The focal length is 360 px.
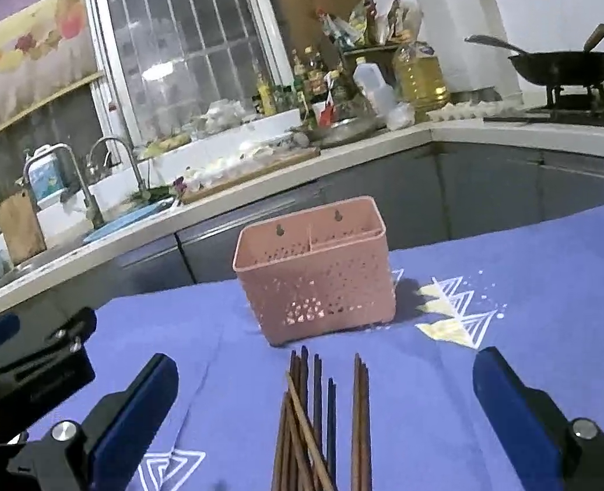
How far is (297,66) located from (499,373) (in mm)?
1530

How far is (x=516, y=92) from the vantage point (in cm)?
108.5

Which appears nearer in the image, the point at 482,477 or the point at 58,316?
the point at 482,477

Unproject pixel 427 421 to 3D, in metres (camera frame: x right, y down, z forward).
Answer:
(0.099, 0.141, 0.252)

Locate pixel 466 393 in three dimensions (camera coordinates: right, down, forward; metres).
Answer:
(0.137, 0.125, 0.262)

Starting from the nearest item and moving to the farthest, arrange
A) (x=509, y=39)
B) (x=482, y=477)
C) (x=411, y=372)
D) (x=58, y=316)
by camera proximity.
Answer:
(x=482, y=477)
(x=411, y=372)
(x=58, y=316)
(x=509, y=39)

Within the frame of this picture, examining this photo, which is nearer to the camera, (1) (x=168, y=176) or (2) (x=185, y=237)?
(2) (x=185, y=237)

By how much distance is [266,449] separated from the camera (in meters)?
0.272

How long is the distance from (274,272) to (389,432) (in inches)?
7.80

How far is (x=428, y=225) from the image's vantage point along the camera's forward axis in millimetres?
1046

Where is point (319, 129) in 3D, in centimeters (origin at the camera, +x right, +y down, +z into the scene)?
(5.4, -37.0, 110.9)

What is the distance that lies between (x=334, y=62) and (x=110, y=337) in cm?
124.1

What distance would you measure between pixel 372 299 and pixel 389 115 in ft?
3.046

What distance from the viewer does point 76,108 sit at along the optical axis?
1.206 metres

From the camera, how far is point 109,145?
1.288 m

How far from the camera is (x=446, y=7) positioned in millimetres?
1112

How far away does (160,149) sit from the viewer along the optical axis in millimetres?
1281

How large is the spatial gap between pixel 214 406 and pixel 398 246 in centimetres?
80.4

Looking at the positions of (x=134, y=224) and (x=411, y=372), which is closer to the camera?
(x=411, y=372)

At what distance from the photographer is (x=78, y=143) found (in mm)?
1244

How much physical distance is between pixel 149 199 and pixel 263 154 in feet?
1.637

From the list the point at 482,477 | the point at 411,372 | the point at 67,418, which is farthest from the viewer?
the point at 67,418

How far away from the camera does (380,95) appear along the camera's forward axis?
1181 millimetres
